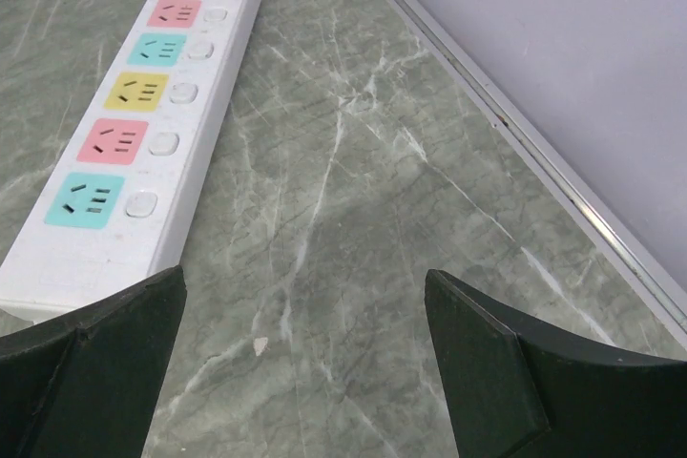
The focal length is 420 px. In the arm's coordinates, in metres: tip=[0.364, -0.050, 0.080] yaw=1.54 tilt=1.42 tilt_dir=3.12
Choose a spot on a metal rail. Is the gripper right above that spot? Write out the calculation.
Metal rail: at (558, 180)
Spot straight below the gripper: (317, 339)
Offset right in the picture ≈ 0.152 m
Offset up in the picture ≈ 0.100 m
Picture right, in the arm's axes = (cos(yaw), sin(yaw)) = (cos(1.54), sin(1.54)) = (0.031, 1.000)
Picture up, in the arm's axes = (-sin(yaw), cos(yaw)) = (-1.000, 0.031)
Move = offset right * picture right + offset up * picture up = 0.152 * (0.031, 1.000) + 0.100 * (-1.000, 0.031) = (-0.095, 0.155) m
New position = tip + move = (0.364, -0.050) + (-0.095, 0.155) = (0.269, 0.105) m
Length of the move = sqrt((-0.095)^2 + 0.155^2) = 0.182 m
Lined up (within 0.02 m)? 0.182 >= 0.02, so no
